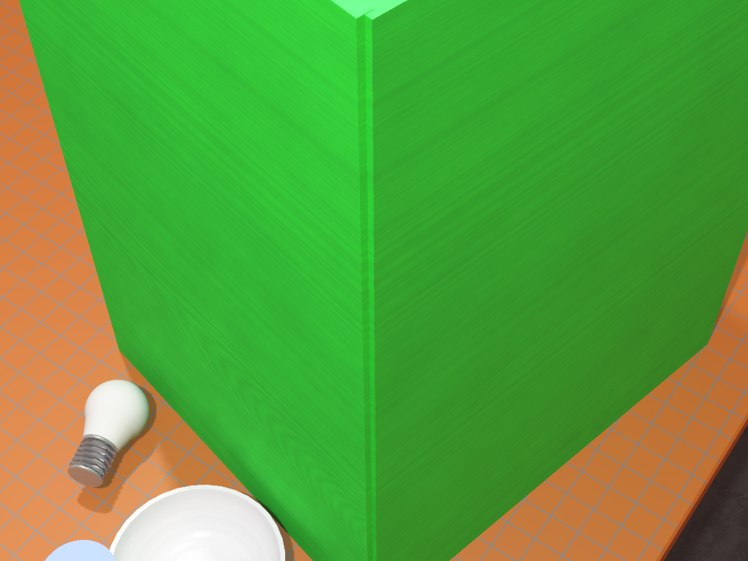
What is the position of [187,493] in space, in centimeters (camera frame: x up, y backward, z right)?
(-14.0, -78.8, -12.2)

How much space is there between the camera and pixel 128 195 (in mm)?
683

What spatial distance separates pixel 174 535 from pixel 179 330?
0.144 metres

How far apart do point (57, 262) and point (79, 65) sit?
1.149 feet

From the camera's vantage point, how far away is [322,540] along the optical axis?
747 mm

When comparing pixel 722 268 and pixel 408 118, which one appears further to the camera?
pixel 722 268

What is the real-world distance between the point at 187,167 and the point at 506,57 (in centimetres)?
19.0

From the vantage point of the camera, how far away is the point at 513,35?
459mm

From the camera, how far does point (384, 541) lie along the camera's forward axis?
688mm

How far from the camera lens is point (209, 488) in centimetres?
78.8

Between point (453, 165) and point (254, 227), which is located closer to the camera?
point (453, 165)

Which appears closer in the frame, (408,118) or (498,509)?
(408,118)

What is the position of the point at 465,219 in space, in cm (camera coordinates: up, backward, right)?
(2.7, -52.2, 4.0)

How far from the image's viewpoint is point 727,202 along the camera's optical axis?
0.740 metres

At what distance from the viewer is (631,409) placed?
863 millimetres

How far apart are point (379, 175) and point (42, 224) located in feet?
1.940

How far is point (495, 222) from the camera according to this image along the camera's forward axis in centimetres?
54.3
